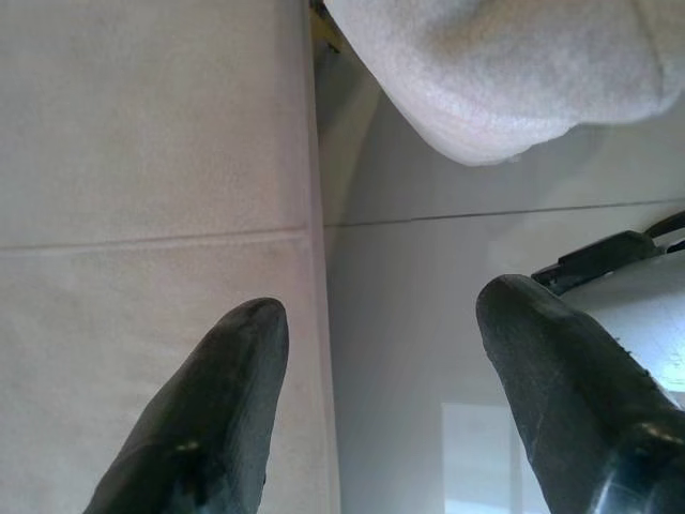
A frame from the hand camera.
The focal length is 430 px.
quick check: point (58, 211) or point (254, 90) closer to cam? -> point (254, 90)
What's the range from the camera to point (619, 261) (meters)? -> roughly 0.270m
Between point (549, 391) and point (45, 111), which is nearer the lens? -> point (549, 391)
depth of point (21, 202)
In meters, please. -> roughly 0.310m
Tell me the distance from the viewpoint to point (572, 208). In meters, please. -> roughly 0.556m
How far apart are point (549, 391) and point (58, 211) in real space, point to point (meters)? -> roughly 0.330m
